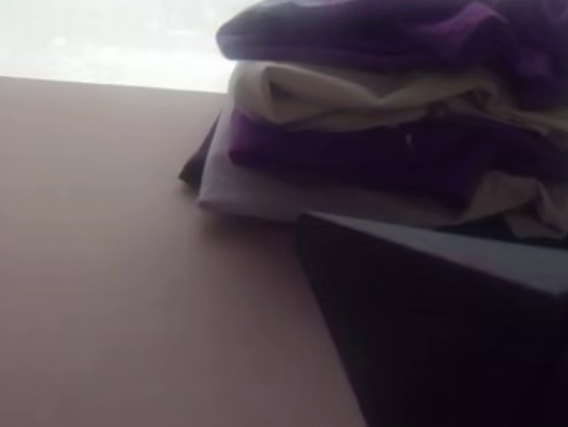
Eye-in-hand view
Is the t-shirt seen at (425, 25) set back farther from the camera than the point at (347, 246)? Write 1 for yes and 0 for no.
1

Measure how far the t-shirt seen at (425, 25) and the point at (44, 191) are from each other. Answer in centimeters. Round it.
29 centimeters.

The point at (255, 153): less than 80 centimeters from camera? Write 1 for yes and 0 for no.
1

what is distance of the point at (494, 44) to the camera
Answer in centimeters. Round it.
29 centimeters.

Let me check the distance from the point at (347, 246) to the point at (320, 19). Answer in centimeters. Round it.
24 centimeters.

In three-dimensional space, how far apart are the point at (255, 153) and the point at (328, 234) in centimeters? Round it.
23 centimeters.

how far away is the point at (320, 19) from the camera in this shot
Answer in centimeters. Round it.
31 centimeters.

